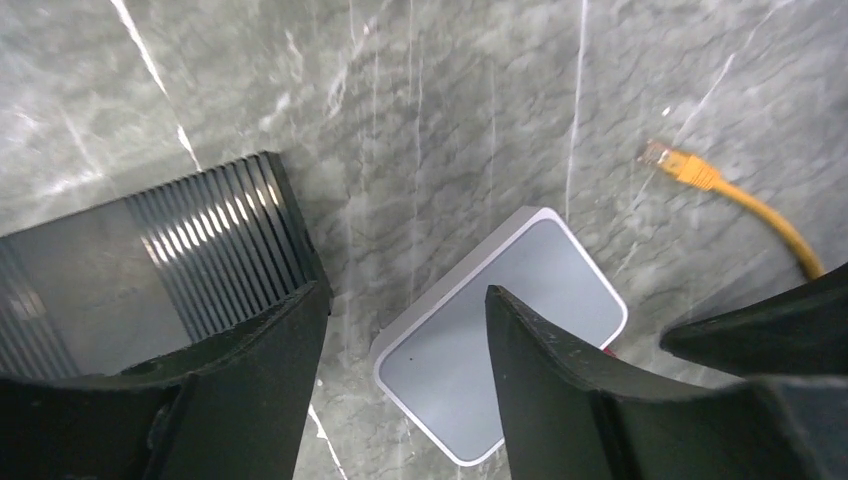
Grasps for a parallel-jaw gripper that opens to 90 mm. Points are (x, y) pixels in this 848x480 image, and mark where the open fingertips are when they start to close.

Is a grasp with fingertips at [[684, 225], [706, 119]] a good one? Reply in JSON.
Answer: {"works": true}

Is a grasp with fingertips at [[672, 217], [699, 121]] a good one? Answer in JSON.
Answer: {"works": true}

